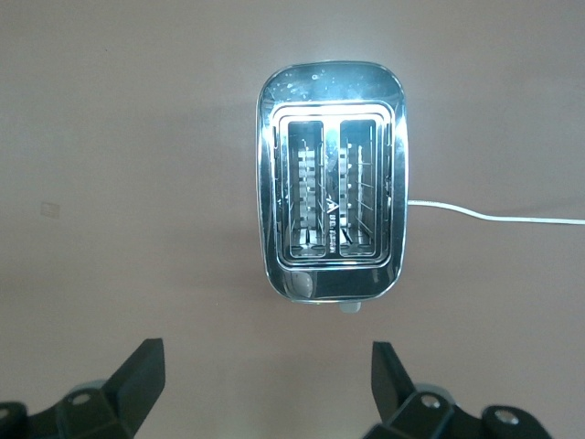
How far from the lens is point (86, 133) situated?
1.761 feet

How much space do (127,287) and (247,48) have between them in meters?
0.420

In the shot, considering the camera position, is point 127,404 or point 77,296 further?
point 77,296

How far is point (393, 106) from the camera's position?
0.347 metres

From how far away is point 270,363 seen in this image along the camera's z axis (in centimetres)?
59.4

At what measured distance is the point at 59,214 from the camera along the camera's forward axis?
0.557 metres

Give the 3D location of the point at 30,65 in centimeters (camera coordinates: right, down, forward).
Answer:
(-39.4, -23.2, 52.2)

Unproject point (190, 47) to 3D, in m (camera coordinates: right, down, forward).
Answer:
(-0.153, -0.254, 0.514)

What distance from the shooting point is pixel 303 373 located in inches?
23.49

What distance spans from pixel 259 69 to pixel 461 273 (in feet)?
1.457

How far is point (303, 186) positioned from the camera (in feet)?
1.361

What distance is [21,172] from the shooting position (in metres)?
0.547

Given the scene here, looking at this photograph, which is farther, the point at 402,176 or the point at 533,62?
the point at 533,62

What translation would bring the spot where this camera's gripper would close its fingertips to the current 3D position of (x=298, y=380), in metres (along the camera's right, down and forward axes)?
(0.017, 0.212, 0.435)

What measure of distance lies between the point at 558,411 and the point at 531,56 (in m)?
0.579

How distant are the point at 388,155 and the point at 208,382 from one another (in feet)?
1.594

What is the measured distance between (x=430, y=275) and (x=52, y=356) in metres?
0.647

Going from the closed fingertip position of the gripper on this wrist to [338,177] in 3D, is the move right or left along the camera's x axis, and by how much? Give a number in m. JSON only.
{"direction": "right", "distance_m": 0.055}

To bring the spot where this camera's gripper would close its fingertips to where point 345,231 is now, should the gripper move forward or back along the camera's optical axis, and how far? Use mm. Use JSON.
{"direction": "forward", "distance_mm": 231}

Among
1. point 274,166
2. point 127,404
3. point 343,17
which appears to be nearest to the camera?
point 127,404

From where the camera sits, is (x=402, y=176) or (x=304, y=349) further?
(x=304, y=349)

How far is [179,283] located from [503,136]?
55.2 centimetres

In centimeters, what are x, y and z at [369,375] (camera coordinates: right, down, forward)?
(12.6, 26.1, 59.5)

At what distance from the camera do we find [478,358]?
58.6cm

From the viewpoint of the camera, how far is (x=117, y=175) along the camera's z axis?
0.546 meters

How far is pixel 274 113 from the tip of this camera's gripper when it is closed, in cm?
25.1

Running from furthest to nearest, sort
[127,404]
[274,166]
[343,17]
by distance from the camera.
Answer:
[343,17] > [274,166] > [127,404]
